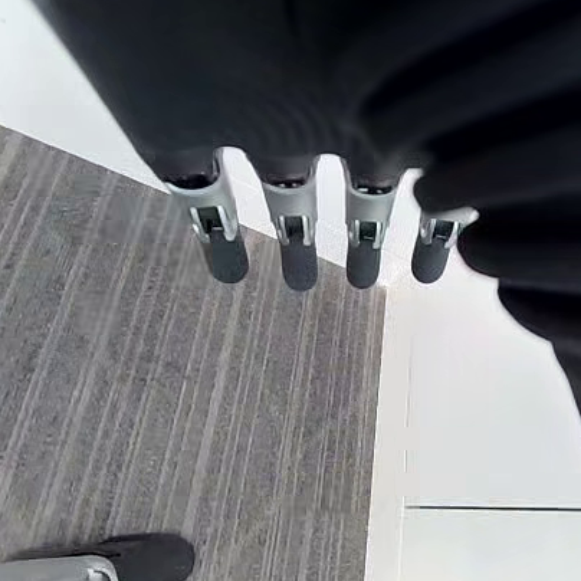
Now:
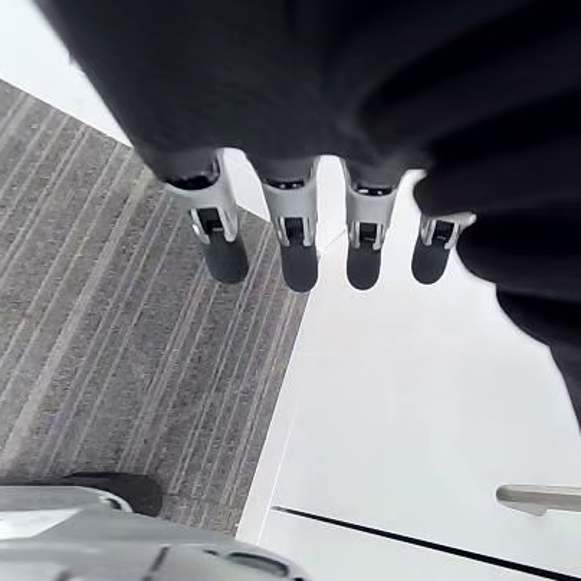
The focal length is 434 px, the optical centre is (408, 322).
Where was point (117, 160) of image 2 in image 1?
hidden
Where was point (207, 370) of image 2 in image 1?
[321, 401]
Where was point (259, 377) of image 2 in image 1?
[359, 402]
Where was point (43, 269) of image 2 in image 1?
[191, 336]
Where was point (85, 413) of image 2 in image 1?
[243, 451]
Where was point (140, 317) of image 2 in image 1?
[267, 364]
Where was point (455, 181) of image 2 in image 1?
on the gripper
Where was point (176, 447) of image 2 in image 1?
[311, 469]
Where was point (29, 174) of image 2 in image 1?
[165, 257]
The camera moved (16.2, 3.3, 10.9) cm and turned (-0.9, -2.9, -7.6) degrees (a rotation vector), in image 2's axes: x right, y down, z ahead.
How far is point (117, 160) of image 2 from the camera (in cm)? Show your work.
Same point in image 1: hidden, so can't triangulate
Depth ≈ 59.0 cm
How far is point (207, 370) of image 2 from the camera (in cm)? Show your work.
Same point in image 1: (321, 401)
Lens distortion: small
With the camera's turn undone = (321, 401) rotated by (0.9, 2.9, 7.6) degrees = (335, 383)
Shift in x = 335 − 207 = 128 px
Pixels from centre = 335 − 408 = -73 px
Depth = (focal length × move right − pixels from centre × move ahead) ÷ shift = (434 × 16.2 − (-73) × 10.9) ÷ 128 = (7030.8 − (-795.7)) ÷ 128 = 7826.5 ÷ 128 = 61.1 cm
